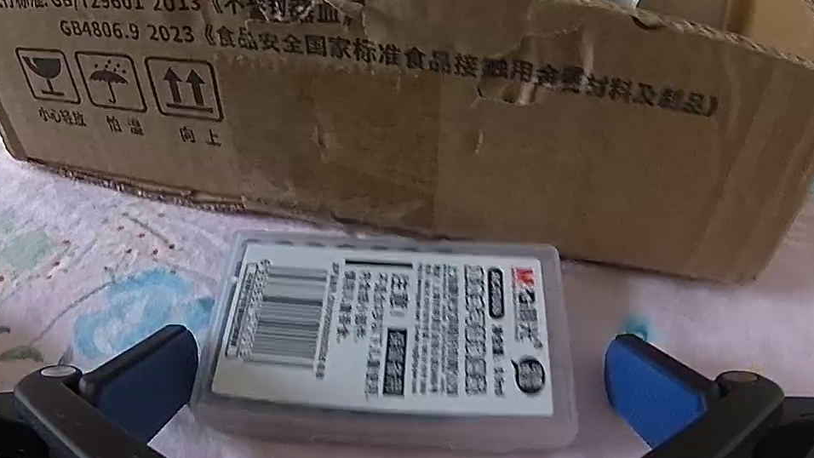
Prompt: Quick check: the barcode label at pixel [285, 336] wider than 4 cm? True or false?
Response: false

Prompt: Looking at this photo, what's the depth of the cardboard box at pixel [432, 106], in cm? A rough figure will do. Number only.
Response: 14

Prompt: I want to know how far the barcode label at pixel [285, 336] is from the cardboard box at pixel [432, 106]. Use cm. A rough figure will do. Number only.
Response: 6

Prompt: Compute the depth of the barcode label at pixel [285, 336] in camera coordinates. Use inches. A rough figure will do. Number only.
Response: 6

